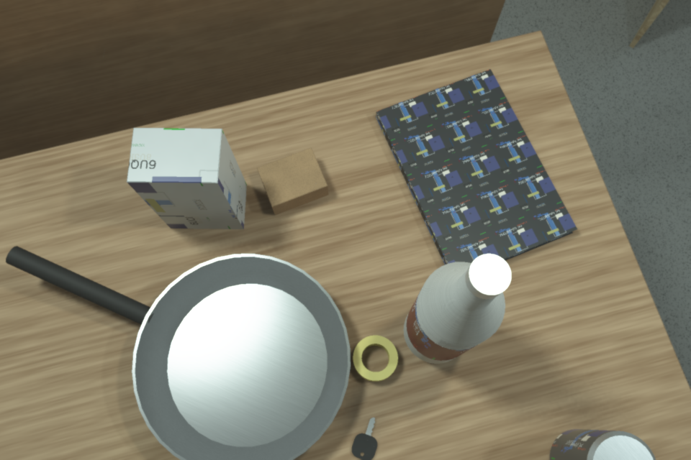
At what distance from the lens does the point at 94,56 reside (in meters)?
0.84

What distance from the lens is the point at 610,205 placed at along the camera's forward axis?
2.553 feet

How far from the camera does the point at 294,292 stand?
0.74 m

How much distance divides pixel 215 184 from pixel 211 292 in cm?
17.3

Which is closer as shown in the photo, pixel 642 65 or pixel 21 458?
pixel 21 458

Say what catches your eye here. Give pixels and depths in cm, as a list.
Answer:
- book (473, 172): 77.4 cm
- box (188, 177): 62.2 cm

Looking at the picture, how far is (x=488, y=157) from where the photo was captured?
2.560 feet

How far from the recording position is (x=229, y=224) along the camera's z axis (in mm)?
754

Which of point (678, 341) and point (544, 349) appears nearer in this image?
point (544, 349)

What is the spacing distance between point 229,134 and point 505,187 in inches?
14.15

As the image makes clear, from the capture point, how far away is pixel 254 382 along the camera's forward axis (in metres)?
0.71

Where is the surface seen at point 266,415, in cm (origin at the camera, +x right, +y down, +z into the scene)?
(-8.9, 21.1, 70.4)

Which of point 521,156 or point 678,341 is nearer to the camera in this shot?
point 521,156

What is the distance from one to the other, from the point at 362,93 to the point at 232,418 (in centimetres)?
44.2

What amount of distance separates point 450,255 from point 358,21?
400 mm

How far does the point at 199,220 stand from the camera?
0.74 metres

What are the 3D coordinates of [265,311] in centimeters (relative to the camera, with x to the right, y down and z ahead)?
(-9.6, 9.7, 73.9)

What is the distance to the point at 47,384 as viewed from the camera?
2.362ft
